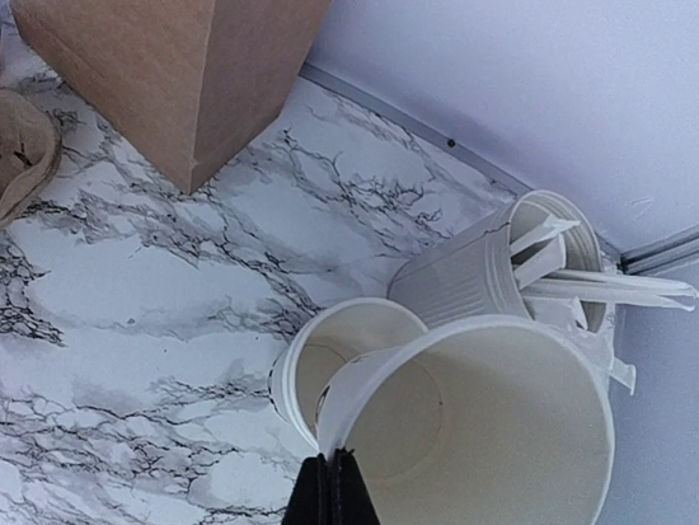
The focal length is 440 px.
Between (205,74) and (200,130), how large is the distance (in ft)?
0.186

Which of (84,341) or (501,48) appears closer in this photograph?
(84,341)

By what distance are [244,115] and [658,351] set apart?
56.5 cm

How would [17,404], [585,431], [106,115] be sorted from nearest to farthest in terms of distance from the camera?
[585,431] < [17,404] < [106,115]

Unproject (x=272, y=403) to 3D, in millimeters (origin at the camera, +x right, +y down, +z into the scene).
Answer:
(-57, 106, 316)

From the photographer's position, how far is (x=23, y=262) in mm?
270

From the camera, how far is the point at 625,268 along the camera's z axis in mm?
567

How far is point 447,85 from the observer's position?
42.1 centimetres

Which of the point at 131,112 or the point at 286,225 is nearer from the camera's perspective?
the point at 131,112

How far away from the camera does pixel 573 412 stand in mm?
119

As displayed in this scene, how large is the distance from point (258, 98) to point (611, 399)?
0.535 meters

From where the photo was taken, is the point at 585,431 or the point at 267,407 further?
the point at 267,407

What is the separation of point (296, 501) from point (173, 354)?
257 mm

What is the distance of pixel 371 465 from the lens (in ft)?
0.539

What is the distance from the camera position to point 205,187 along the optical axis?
345 mm

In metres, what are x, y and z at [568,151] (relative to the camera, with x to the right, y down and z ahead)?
(0.249, -0.123, 0.444)

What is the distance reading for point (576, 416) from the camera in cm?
11.8

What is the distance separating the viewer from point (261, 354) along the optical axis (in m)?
0.325

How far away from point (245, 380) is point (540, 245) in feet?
0.739

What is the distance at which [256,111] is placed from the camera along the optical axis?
1.044 ft

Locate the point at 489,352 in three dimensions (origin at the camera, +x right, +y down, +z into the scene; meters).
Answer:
(0.044, 0.028, 0.131)

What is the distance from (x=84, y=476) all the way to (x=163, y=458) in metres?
0.062

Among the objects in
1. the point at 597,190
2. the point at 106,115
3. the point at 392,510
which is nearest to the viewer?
the point at 392,510
